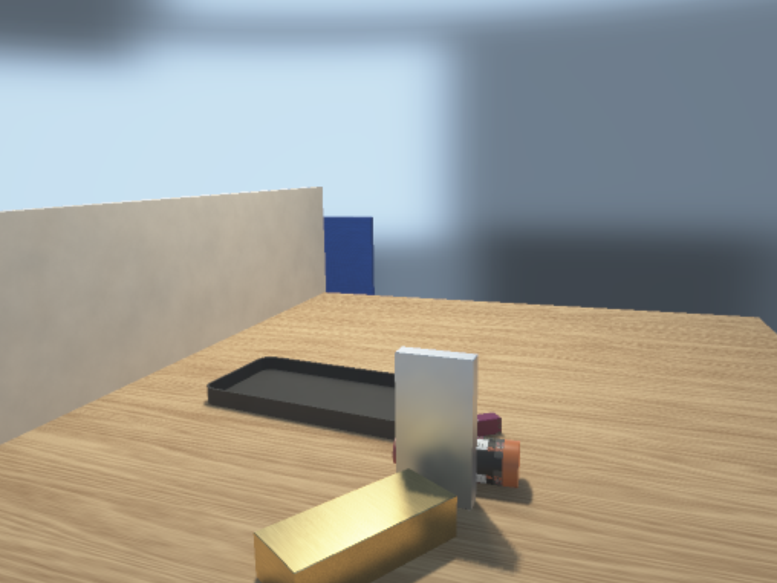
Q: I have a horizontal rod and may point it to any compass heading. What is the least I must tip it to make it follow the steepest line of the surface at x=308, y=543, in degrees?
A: 0
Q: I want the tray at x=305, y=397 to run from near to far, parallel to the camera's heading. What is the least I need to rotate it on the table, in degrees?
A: 66
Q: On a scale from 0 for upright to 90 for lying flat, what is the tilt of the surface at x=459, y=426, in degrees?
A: 0
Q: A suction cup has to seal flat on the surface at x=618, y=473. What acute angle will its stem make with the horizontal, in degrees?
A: 90
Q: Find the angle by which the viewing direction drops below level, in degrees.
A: 12
